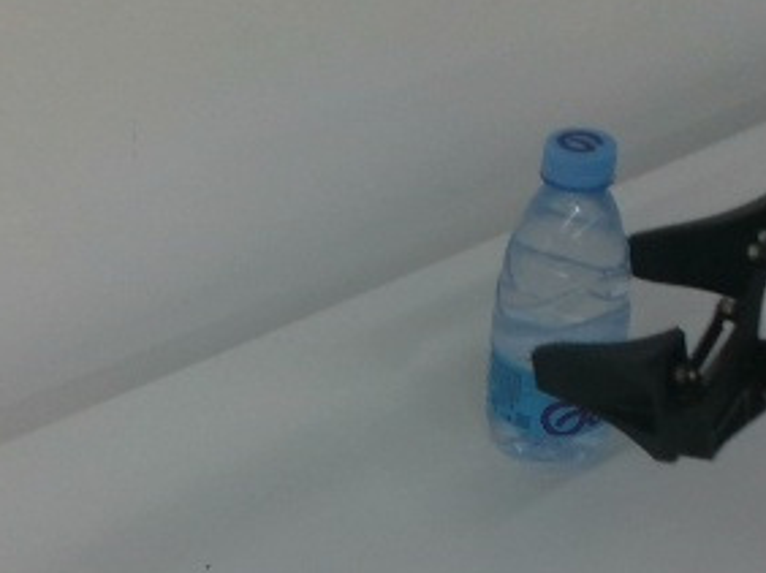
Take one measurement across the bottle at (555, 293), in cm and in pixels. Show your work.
Actual span ≈ 6.2 cm
Edges: (497, 286), (629, 304)
Span in pixels = √((629 − 497)² + (304 − 286)²) = 133 px
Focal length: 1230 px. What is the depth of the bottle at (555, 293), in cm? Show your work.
Depth = focal length × actual span / span in pixels = 1230 × 6.2 / 133 = 57.3 cm
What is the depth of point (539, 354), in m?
0.548
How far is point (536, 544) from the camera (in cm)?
58.1
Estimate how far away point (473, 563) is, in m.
0.574
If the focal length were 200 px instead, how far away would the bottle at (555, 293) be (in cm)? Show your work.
Depth = focal length × actual span / span in pixels = 200 × 6.2 / 133 = 9.3 cm
